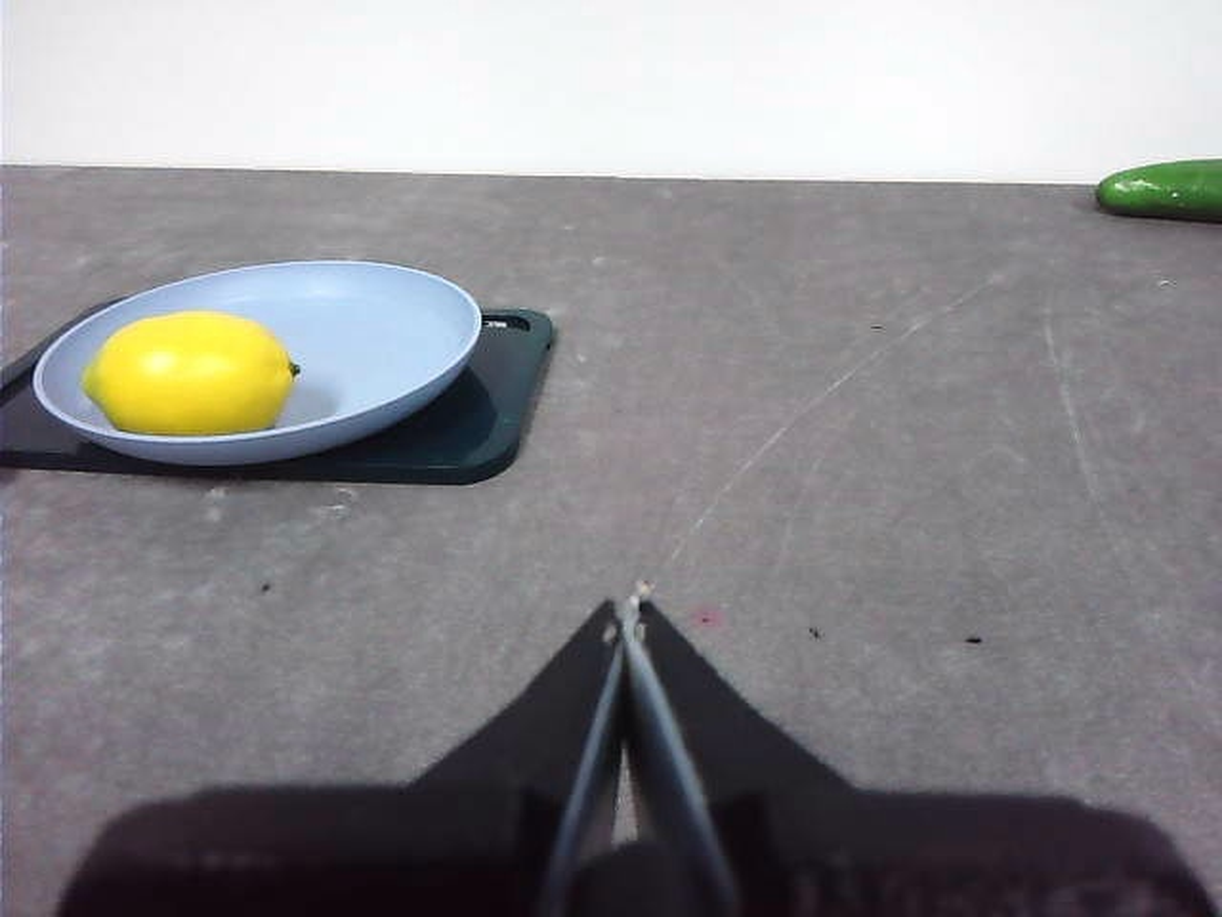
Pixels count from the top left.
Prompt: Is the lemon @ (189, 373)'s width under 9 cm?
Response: Yep.

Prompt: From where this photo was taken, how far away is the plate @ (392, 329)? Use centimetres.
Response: Around 45.9 cm.

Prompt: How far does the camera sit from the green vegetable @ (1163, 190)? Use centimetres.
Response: Looks like 61.9 cm.

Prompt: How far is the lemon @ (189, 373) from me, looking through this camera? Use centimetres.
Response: That's 33.8 cm.

